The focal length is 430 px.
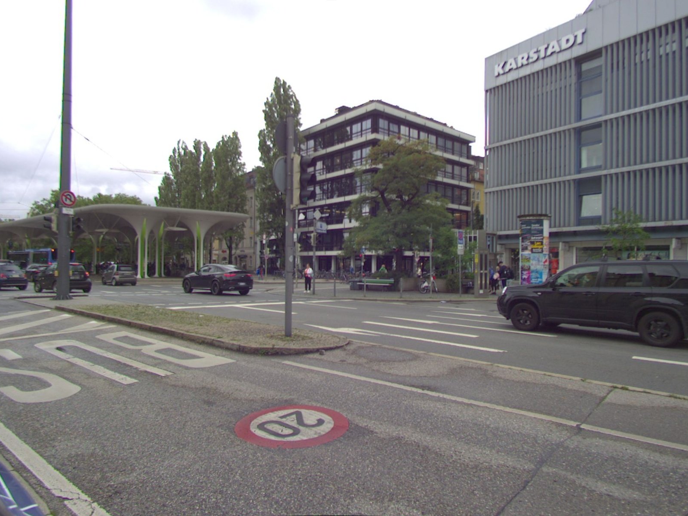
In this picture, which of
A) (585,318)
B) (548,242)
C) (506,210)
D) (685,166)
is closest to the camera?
(585,318)

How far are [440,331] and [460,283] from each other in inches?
440

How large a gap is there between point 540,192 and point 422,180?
54.1 ft

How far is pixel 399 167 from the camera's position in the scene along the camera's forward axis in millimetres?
24242

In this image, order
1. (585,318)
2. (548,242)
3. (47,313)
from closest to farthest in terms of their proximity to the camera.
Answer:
(585,318), (47,313), (548,242)

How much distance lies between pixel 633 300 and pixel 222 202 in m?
73.3

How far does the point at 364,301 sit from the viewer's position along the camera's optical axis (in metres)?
19.6

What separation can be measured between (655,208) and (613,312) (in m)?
27.1

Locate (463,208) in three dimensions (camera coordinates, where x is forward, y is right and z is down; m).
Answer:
(66.11, 18.34, -7.31)

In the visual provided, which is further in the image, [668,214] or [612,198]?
[612,198]

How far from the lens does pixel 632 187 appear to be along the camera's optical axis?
101 ft

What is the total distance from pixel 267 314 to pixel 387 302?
7348 mm

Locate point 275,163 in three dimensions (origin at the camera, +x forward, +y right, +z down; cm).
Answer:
(735, -118, -158)

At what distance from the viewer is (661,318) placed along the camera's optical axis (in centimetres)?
837

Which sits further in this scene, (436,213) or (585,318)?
(436,213)

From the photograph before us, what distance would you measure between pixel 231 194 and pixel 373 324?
67869 millimetres

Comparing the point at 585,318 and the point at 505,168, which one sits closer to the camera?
the point at 585,318

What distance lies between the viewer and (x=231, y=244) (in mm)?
75224

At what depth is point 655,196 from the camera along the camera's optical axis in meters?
30.2

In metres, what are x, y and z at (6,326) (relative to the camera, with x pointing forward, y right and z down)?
(9.68, -7.75, 1.53)

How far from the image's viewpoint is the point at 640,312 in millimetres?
8635

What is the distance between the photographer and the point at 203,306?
1498cm

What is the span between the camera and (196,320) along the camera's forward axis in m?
9.75
